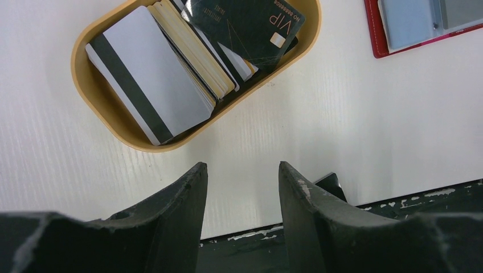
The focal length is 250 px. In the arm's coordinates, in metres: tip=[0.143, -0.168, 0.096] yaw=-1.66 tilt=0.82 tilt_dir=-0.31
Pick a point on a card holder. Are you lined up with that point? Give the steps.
Card holder: at (409, 23)
Where the gripper would land, going straight down: (221, 149)
Gap right in the picture: about 0.200 m
Gap up in the picture: about 0.129 m
Picture right, in the arm's axes = (cos(yaw), sin(yaw)) = (cos(-1.66), sin(-1.66)) = (-0.089, -0.996)
Picture up, in the arm's axes = (-sin(yaw), cos(yaw)) = (0.996, -0.089)
Move = gap right * picture right + gap up * picture up = 0.200 * (-0.089, -0.996) + 0.129 * (0.996, -0.089) = (0.111, -0.211) m
New position = tip + move = (0.143, -0.168) + (0.111, -0.211) = (0.254, -0.379) m
Length of the move = sqrt(0.111^2 + (-0.211)^2) = 0.238 m
Lined up (within 0.02 m)? 0.238 >= 0.02, so no
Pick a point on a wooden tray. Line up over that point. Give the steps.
Wooden tray: at (101, 99)
Where the gripper would land, going straight down: (221, 149)
Gap right in the picture: about -0.093 m
Gap up in the picture: about 0.045 m
Picture right, in the arm's axes = (cos(yaw), sin(yaw)) = (cos(-1.66), sin(-1.66)) = (-0.089, -0.996)
Picture up, in the arm's axes = (-sin(yaw), cos(yaw)) = (0.996, -0.089)
Move = gap right * picture right + gap up * picture up = -0.093 * (-0.089, -0.996) + 0.045 * (0.996, -0.089) = (0.053, 0.089) m
New position = tip + move = (0.143, -0.168) + (0.053, 0.089) = (0.196, -0.079) m
Length of the move = sqrt(0.053^2 + 0.089^2) = 0.104 m
Already lined up (within 0.02 m)? 0.104 >= 0.02, so no
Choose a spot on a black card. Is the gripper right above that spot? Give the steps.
Black card: at (254, 25)
Where the gripper would land, going straight down: (221, 149)
Gap right in the picture: about 0.023 m
Gap up in the picture: about 0.103 m
Picture right, in the arm's axes = (cos(yaw), sin(yaw)) = (cos(-1.66), sin(-1.66)) = (-0.089, -0.996)
Picture up, in the arm's axes = (-sin(yaw), cos(yaw)) = (0.996, -0.089)
Move = gap right * picture right + gap up * picture up = 0.023 * (-0.089, -0.996) + 0.103 * (0.996, -0.089) = (0.101, -0.032) m
New position = tip + move = (0.143, -0.168) + (0.101, -0.032) = (0.244, -0.200) m
Length of the move = sqrt(0.101^2 + (-0.032)^2) = 0.106 m
Lined up (within 0.02 m)? 0.106 >= 0.02, so no
